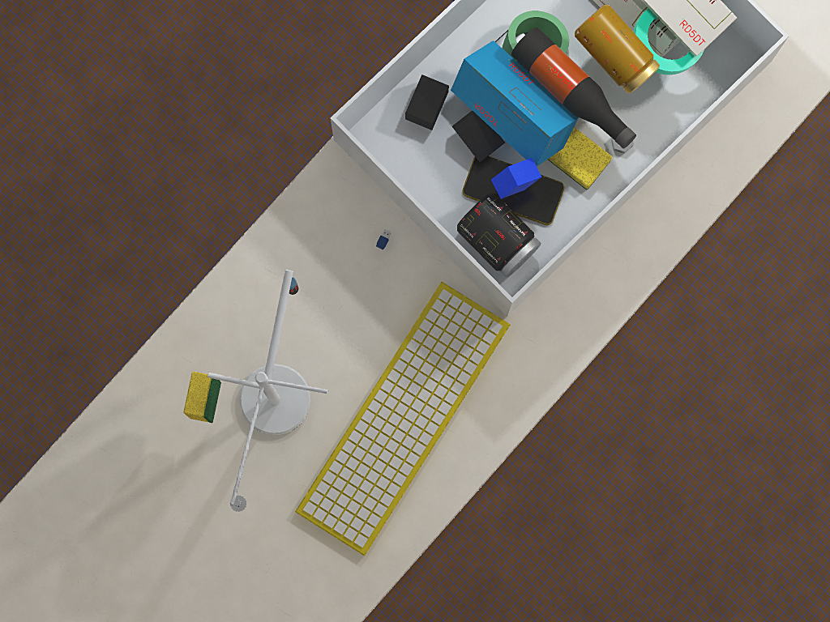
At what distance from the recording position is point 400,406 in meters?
3.60

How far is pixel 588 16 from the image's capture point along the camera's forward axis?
145.46 inches

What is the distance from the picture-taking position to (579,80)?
3519 millimetres

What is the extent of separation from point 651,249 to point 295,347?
592 millimetres

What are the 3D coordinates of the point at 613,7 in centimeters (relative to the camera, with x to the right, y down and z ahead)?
(31.9, -48.6, 364.6)

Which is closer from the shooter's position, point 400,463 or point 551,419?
point 400,463

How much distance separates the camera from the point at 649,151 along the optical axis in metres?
3.67

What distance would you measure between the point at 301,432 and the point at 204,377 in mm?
244

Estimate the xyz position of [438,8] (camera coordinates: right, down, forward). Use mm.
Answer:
(46, -579, 4353)

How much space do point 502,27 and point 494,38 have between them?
0.86 inches

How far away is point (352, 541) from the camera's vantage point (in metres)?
3.58

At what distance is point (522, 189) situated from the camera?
11.769 ft

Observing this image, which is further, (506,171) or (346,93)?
(346,93)

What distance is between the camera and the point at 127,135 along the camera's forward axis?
4.32 metres

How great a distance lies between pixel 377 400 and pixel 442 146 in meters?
0.42

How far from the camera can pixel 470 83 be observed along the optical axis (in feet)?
11.73
